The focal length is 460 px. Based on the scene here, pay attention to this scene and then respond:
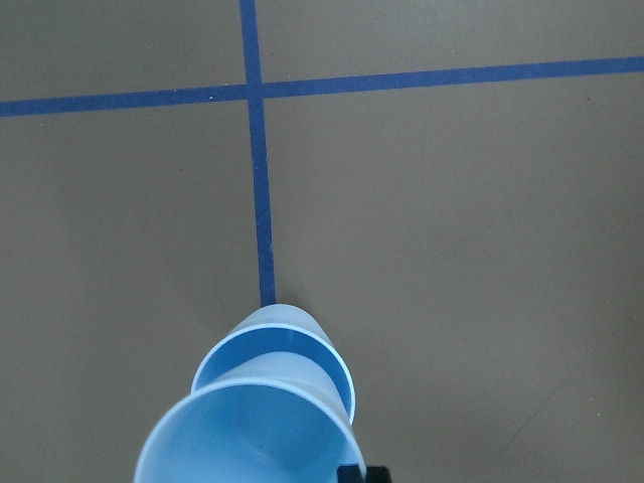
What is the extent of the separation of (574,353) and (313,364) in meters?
0.186

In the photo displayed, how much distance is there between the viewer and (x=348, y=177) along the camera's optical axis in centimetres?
30.1

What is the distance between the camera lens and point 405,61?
30.0 cm

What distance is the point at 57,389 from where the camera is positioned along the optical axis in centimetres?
30.4

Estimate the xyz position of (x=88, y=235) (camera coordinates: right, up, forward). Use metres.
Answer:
(-0.153, 0.003, 0.302)

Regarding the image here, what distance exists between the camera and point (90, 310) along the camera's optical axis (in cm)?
30.3

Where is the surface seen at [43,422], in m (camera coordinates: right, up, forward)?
(-0.183, -0.120, 0.304)

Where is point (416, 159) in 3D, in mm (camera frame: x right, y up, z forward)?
(61, 52, 300)

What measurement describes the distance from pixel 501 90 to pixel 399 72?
66 mm

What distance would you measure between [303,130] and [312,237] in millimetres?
70

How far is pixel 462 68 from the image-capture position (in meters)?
0.299

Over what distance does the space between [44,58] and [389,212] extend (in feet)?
0.808

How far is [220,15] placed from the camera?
30.0cm

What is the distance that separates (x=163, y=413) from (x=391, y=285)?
171 millimetres

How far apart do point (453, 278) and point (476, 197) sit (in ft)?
0.178

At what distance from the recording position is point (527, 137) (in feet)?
0.982

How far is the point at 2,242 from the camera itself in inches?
11.92

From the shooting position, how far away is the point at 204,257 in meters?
0.302
